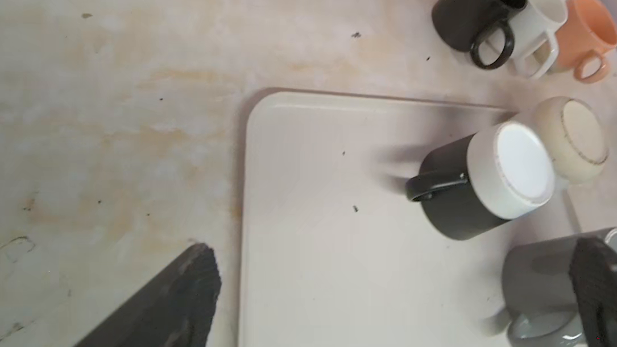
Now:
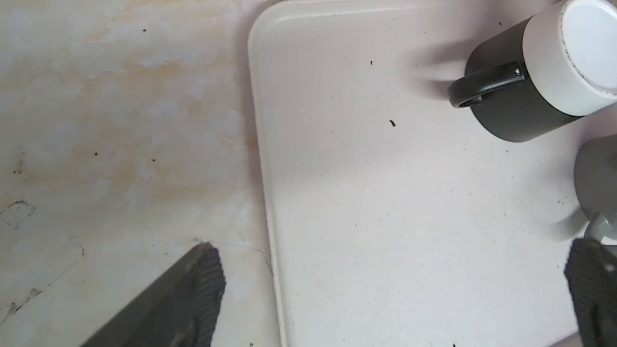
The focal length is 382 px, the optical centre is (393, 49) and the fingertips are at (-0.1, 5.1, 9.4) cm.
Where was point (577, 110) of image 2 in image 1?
[505, 213]
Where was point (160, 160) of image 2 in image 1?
[153, 215]
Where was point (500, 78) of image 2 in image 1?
[447, 180]
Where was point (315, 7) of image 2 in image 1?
[304, 100]
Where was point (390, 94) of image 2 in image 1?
[357, 182]
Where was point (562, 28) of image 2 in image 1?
[497, 145]
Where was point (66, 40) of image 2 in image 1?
[94, 97]
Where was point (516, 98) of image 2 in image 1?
[459, 201]
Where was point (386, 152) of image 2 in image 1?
[348, 234]
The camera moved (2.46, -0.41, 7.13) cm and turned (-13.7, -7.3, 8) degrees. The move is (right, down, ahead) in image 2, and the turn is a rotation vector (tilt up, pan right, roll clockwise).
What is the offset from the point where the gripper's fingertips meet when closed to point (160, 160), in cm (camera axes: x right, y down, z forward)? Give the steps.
Same point in image 1: (153, 215)
Lens distortion: small
With the camera's turn undone = (153, 215) rotated by (13.7, 7.3, -8) degrees = (246, 132)
Parallax in x = 246 - 160 = 86 px
Pixels from centre = 246 - 393 = -147 px
Depth = (focal length * move right - pixels from centre * move ahead) / parallax = (382 * 2.46 - (-147) * 7.13) / 86 = (939.72 - (-1048.11)) / 86 = 1987.83 / 86 = 23.1 cm
Right of the camera: about -14.2 cm
Down from the camera: about 6.3 cm
Offset = (right, down, depth) - fingertips = (-14.2, 6.3, 23.1) - (-0.1, 5.1, 9.4) = (-14.1, 1.2, 13.7) cm
Between the fingers? no
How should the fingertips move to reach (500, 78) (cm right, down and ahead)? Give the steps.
Same point in image 1: (447, 180)
Lens distortion: small
With the camera's turn undone = (447, 180) rotated by (13.7, 7.3, -8) degrees = (505, 75)
Parallax in x = 505 - 500 = 5 px, too small to triangulate
Depth by eye: about 26.3 cm
Right of the camera = (x - centre x) * depth / focal length = (500 - 393) * 26.3 / 382 = 7.4 cm
Down from the camera = (y - centre y) * depth / focal length = (78 - 49) * 26.3 / 382 = 2.0 cm
Offset = (right, down, depth) - fingertips = (7.4, 2.0, 26.3) - (-0.1, 5.1, 9.4) = (7.5, -3.1, 16.9) cm
Between the fingers? no
